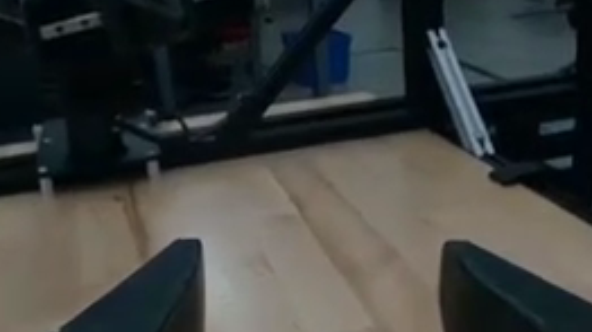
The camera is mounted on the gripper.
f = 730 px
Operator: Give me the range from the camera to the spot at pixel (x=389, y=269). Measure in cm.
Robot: 53 centimetres
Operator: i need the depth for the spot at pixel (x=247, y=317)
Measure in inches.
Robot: 19 inches
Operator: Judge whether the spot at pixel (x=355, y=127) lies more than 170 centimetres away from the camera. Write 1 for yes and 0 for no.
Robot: 0
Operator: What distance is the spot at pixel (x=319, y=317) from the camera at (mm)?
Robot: 479 millimetres
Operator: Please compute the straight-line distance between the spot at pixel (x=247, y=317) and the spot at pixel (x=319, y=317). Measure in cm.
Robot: 5 centimetres
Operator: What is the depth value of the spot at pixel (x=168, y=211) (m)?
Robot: 0.66 metres
